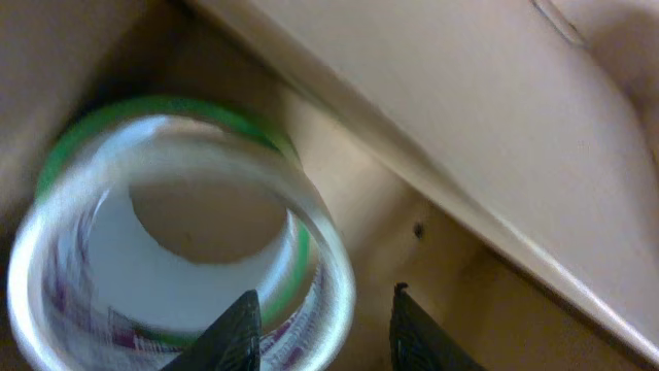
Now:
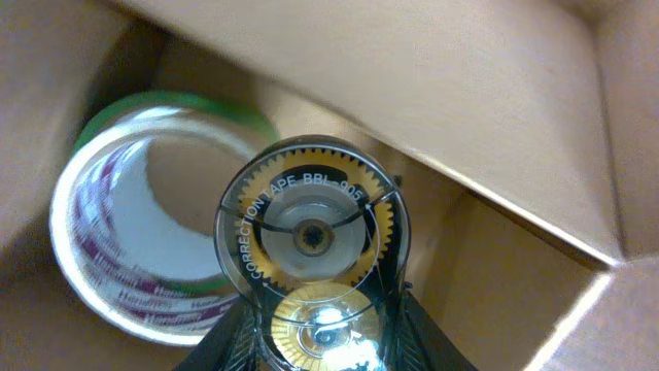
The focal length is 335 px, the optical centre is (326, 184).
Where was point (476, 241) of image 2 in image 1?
[504, 313]
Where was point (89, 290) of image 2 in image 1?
[49, 356]
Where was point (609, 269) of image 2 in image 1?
out of view
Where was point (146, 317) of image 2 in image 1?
out of view
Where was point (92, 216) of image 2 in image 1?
[65, 254]
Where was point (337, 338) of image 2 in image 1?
out of view
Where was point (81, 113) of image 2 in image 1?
[68, 109]
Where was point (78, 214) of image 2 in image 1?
[50, 253]
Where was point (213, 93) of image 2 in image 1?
[232, 101]
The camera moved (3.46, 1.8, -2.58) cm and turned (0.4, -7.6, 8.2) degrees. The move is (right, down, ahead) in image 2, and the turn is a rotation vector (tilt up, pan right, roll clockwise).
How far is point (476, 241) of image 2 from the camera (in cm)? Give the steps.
Match in image 1: (504, 313)
Lens distortion: small
With the camera's turn undone = (504, 313) rotated by (-0.4, 7.6, -8.2) degrees = (585, 295)
Parallax in x = 585 − 476 = 109 px
Pixels from centre = 585 − 326 = 259 px
Depth = (focal length × move right − pixels from centre × move ahead) ÷ parallax = (335 × 3.46 − 259 × (-2.58)) ÷ 109 = (1159.1 − (-668.22)) ÷ 109 = 1827.32 ÷ 109 = 16.8 cm
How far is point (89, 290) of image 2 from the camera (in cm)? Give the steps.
Match in image 1: (49, 356)
Lens distortion: small
With the camera's turn undone = (49, 356) rotated by (-0.4, 7.6, -8.2) degrees = (140, 375)
Parallax in y = 375 − 290 = 85 px
Pixels from centre = 375 − 184 = 191 px
Depth = (focal length × move down − pixels from centre × move ahead) ÷ parallax = (335 × 1.8 − 191 × (-2.58)) ÷ 85 = (603 − (-492.78)) ÷ 85 = 1095.78 ÷ 85 = 12.9 cm
